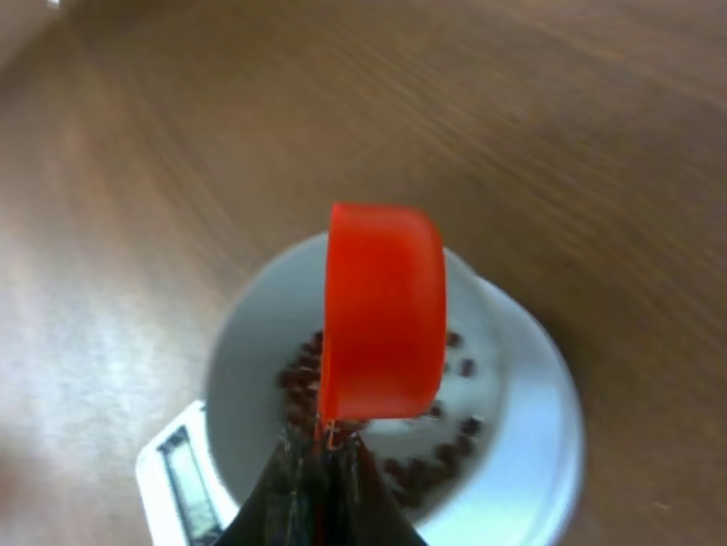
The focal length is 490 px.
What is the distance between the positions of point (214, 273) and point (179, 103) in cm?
21.9

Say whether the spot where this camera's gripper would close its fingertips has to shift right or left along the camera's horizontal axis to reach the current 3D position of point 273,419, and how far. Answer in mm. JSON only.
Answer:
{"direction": "left", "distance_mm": 34}

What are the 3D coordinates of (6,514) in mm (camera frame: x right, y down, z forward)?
(-247, 168, 321)

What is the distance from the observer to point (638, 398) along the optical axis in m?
0.219

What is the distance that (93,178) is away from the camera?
0.471 metres

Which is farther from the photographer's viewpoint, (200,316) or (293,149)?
(293,149)

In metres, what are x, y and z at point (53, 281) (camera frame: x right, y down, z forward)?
(-0.278, 0.007, 0.420)

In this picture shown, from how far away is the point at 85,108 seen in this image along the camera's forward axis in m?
0.547

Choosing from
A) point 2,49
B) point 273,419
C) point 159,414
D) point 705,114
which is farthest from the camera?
point 2,49

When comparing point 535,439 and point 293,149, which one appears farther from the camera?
point 293,149

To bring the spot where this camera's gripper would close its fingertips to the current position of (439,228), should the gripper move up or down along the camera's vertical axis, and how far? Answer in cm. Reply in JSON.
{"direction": "up", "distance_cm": 6.1}

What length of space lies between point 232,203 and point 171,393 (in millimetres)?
147

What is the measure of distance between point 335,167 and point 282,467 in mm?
295

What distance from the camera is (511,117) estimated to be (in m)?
0.312

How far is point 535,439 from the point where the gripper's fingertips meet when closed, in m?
0.122

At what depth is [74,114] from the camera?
1.812 ft

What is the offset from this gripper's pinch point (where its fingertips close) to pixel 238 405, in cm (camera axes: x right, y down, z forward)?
(-4.7, 2.2, 11.2)

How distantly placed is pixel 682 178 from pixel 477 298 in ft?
0.503

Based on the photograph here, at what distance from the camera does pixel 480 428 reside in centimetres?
18.3

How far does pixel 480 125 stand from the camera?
1.042 feet

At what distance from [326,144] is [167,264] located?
15.3cm

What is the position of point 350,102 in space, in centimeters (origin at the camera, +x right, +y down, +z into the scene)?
(-1.1, -13.0, 37.4)

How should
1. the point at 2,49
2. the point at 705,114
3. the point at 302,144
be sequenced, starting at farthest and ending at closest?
the point at 2,49
the point at 302,144
the point at 705,114

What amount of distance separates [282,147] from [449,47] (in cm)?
14.3

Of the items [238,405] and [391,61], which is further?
[391,61]

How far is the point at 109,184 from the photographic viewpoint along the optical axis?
456 millimetres

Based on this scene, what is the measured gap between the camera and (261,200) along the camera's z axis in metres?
0.363
